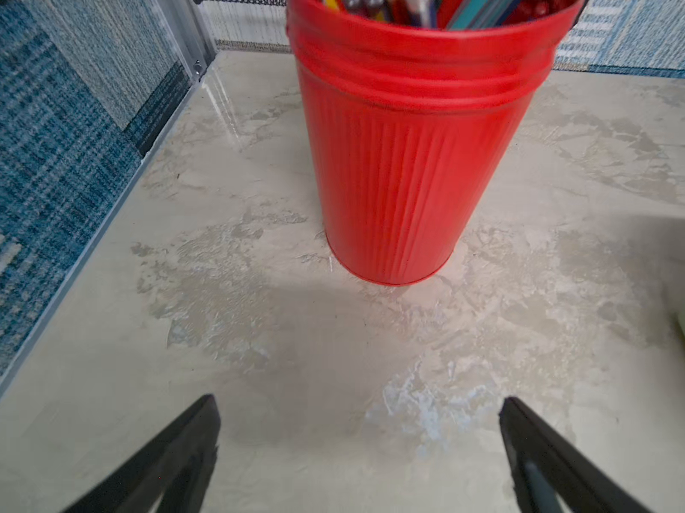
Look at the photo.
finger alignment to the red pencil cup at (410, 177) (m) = right 0.020, up 0.057
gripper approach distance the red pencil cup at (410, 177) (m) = 0.062
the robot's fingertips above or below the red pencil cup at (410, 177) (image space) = below
